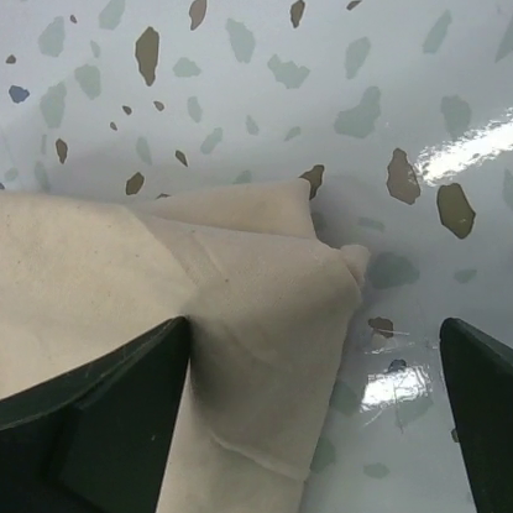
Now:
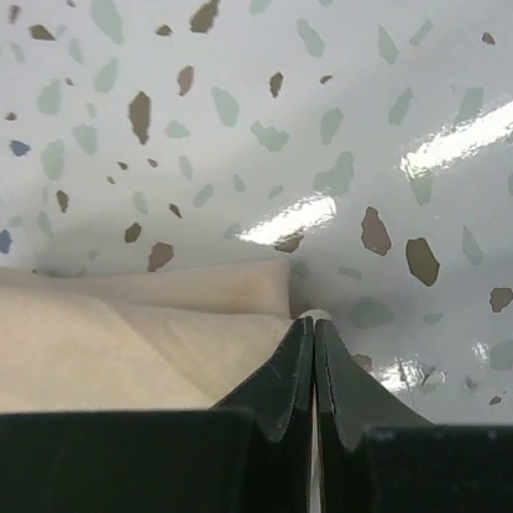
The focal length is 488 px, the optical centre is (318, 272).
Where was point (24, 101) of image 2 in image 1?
[25, 43]
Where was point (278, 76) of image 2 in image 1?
[300, 3]
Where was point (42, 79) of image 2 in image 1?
[45, 17]
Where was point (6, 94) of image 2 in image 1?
[7, 35]
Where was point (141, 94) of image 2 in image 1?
[150, 30]
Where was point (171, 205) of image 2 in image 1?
[177, 152]
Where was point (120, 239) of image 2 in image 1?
[120, 190]
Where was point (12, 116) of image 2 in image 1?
[13, 59]
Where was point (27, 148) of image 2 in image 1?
[27, 94]
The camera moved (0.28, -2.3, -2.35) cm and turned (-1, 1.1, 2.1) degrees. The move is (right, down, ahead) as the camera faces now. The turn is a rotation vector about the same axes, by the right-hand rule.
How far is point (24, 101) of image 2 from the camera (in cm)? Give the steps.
Same point in image 1: (25, 43)
Lens distortion: too large to triangulate
Depth by eye ≈ 27.0 cm
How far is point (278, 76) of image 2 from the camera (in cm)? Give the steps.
Same point in image 1: (300, 3)
Lens distortion: small
Without the rotation = (300, 3) rotated by (1, -1.1, -2.1) degrees = (280, -7)
Disparity in y = -7 - 76 = -83 px
Pixels from centre = -7 - 272 = -279 px
Depth = (focal length · move down - pixels from centre · move ahead) / disparity = (488 · (-2.3) - (-279) · (-2.35)) / (-83) = (-1122.4 - 655.65) / (-83) = -1778.05 / (-83) = 21.4 cm
